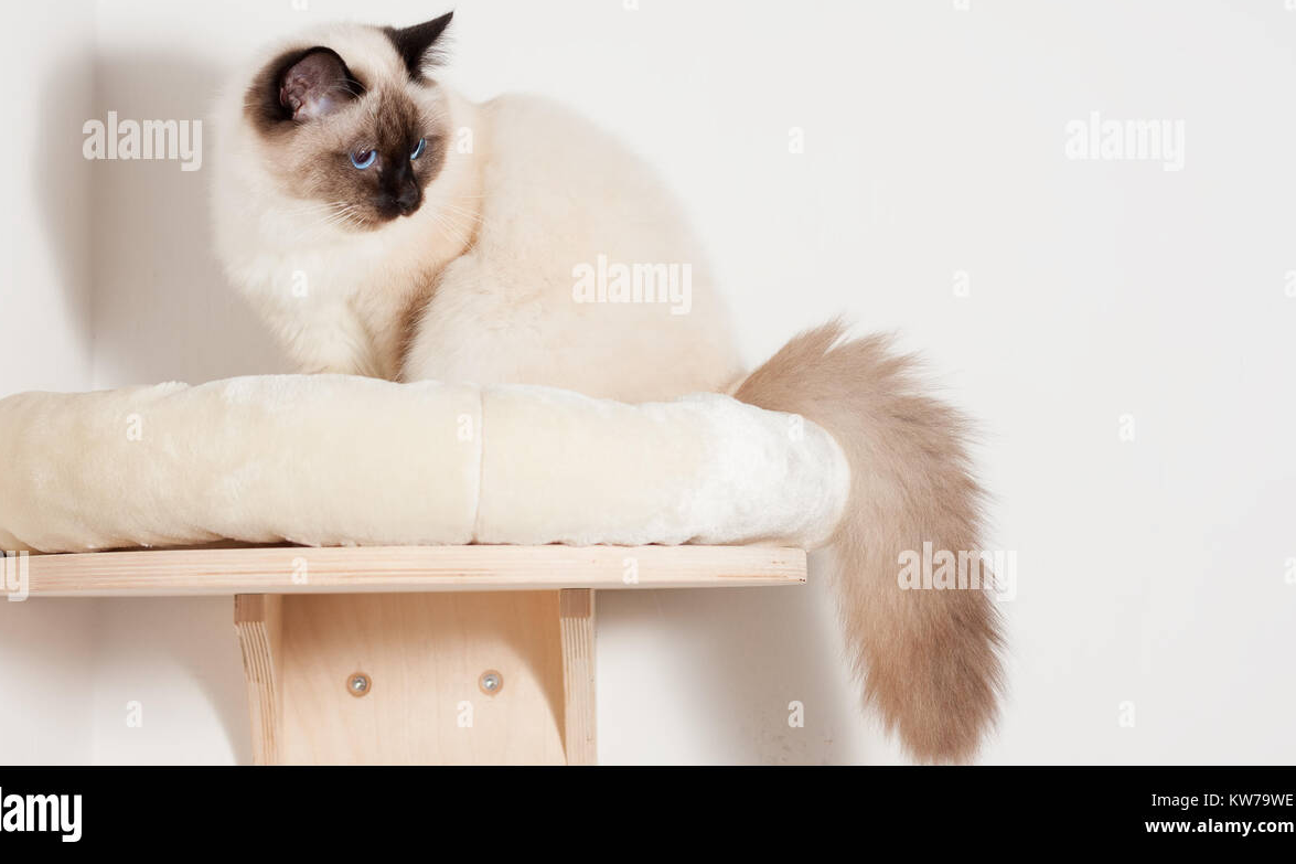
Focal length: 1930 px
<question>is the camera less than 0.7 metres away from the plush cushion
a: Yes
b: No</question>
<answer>b</answer>
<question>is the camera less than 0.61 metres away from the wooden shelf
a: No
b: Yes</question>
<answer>a</answer>
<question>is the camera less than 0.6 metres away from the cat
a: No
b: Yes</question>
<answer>a</answer>
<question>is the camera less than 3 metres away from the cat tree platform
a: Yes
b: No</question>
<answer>a</answer>
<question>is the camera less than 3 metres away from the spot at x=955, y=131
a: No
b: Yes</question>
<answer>b</answer>
